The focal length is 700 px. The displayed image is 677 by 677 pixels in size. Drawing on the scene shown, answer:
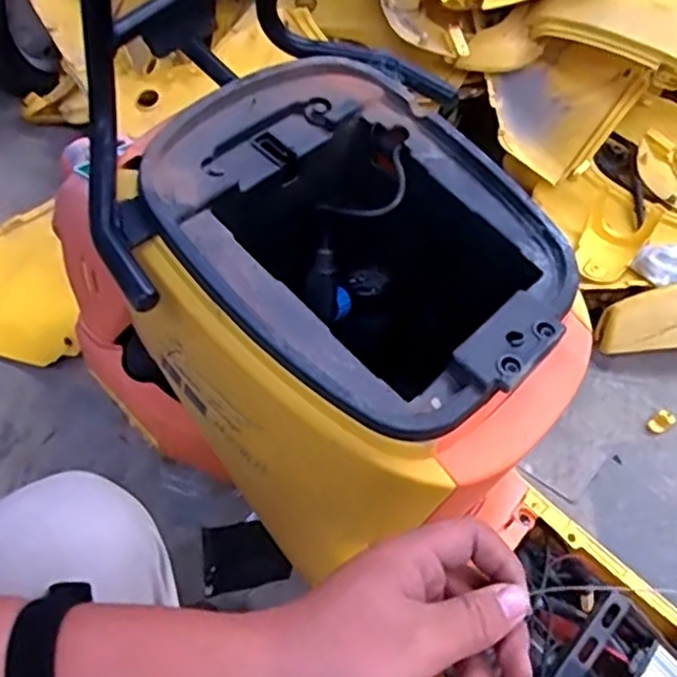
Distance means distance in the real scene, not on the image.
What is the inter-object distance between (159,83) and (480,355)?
1.114 meters

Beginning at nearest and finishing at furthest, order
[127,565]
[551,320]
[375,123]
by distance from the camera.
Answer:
[127,565] → [551,320] → [375,123]

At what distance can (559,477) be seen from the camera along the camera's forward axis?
3.266ft

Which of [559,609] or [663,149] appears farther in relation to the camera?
[663,149]

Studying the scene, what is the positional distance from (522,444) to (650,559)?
0.565m

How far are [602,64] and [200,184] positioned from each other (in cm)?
108.6

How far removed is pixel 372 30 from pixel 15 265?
0.852 metres

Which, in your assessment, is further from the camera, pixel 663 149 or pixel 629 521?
pixel 663 149

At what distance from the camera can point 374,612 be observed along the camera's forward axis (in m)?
0.308

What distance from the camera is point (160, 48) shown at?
0.528 m

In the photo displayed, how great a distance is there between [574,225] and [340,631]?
3.442ft

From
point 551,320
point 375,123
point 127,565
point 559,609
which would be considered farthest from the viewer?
point 559,609

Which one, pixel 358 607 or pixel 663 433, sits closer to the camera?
pixel 358 607

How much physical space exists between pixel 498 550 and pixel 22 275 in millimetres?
1093

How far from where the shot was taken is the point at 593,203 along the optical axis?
1.218 meters

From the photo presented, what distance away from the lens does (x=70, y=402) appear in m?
1.060

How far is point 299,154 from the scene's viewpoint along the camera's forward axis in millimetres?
547

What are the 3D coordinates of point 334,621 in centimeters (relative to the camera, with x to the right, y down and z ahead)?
(-0.2, 12.2, 31.0)

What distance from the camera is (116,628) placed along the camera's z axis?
1.067ft

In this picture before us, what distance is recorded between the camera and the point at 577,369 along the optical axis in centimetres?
51.9

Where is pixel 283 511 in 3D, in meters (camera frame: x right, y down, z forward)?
(-0.045, 0.139, 0.573)

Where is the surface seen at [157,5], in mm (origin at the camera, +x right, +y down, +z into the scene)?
(-132, -243, 492)

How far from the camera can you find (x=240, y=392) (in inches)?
19.37
